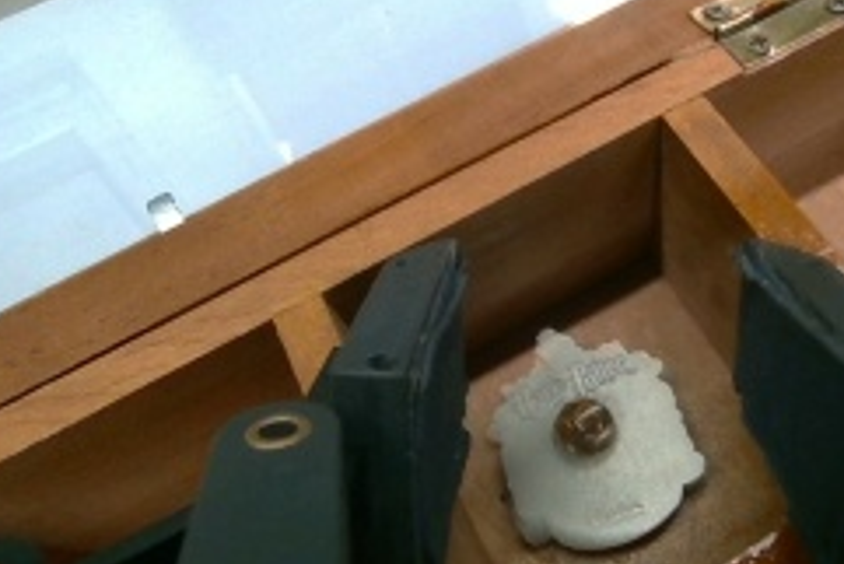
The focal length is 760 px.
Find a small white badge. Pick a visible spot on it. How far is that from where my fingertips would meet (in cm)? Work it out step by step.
Where the fingertips would meet: at (591, 303), depth ~ 11.2 cm
Small white badge: at (600, 460), depth ~ 13.5 cm
Ahead = object depth - fingertip depth = 13.5 - 11.2 = 2.3 cm
Right of the fingertips ~ 0.4 cm
Down from the fingertips ~ 2.9 cm
Straight-line distance = sqrt(ahead**2 + right**2 + down**2) = sqrt(2.3**2 + 0.4**2 + 2.9**2) = 3.7 cm
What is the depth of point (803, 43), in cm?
11.8
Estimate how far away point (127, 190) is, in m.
0.18
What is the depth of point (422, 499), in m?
0.07
